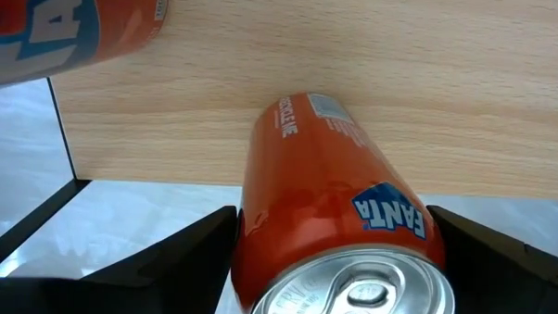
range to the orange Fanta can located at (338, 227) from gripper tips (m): 0.04
